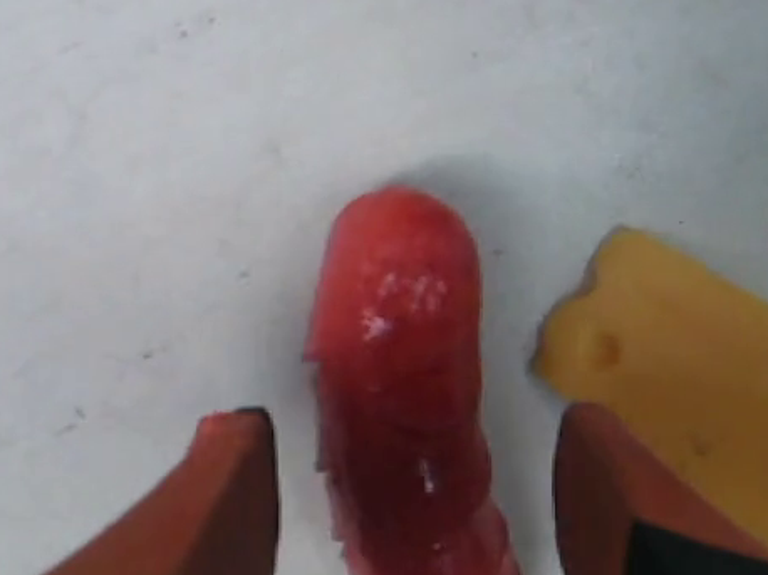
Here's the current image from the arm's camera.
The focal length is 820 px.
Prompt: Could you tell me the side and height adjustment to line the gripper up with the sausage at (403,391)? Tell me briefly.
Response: Translate 0.003 m to the left and 0.008 m up.

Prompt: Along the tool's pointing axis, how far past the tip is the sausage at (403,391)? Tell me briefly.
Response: 0.008 m more.

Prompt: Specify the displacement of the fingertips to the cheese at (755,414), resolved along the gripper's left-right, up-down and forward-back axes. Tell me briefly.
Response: 0.053 m to the right, 0.001 m up and 0.013 m forward, relative to the hand.

